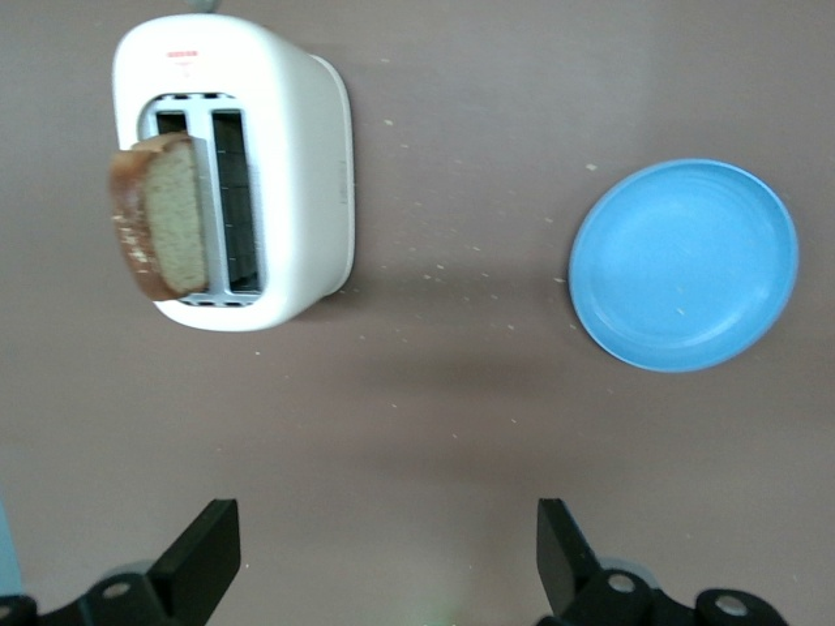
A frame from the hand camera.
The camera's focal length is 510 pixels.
Q: How far away is the blue plate at (683, 273) from the hand's fingertips? No need to be exact. Write numbers in words.
A: Seventeen inches.
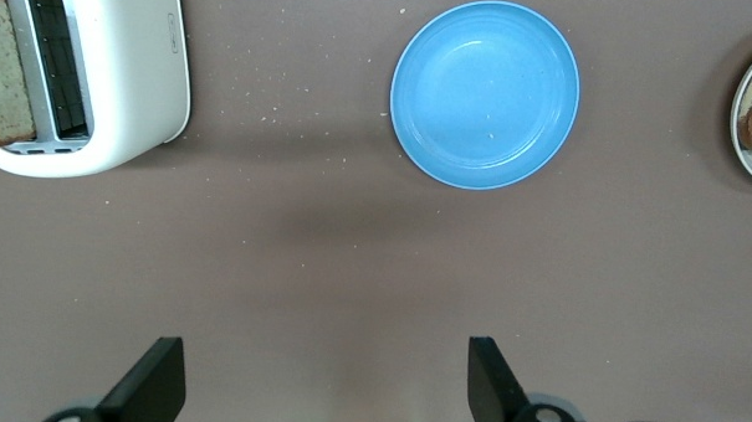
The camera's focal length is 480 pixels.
Q: How far away is the blue plate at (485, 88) from the hand's fingertips? No need to be exact. Write numbers in words.
A: Sixteen inches.
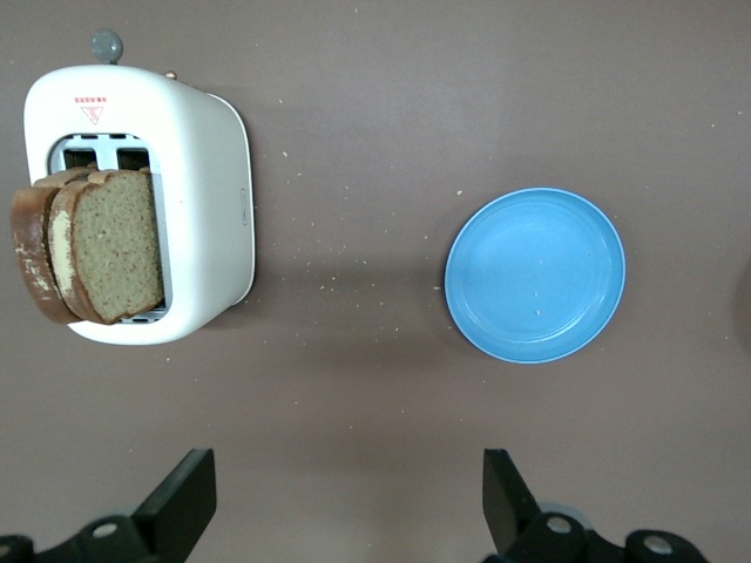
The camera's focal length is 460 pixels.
Q: How far away is the blue plate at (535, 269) from the hand's fingertips? No need to be exact. Write numbers in words.
A: Sixteen inches.
